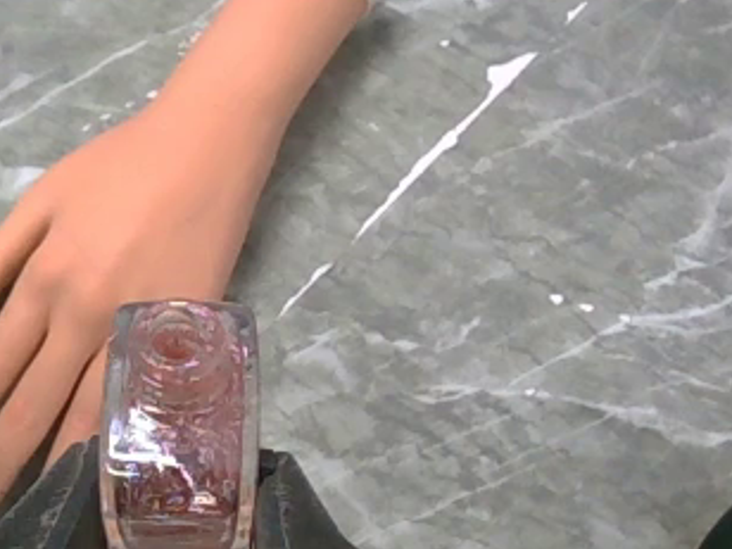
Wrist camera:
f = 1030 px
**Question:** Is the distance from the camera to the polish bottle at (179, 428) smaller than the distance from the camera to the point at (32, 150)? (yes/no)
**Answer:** yes

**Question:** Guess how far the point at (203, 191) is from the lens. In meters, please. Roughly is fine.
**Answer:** 0.36 meters

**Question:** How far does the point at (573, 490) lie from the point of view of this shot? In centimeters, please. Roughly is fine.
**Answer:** 36 centimeters

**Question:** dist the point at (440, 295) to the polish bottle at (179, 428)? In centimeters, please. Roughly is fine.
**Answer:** 26 centimeters

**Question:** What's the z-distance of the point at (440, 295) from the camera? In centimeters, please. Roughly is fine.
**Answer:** 38 centimeters

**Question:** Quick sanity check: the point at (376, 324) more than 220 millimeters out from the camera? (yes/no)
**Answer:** yes

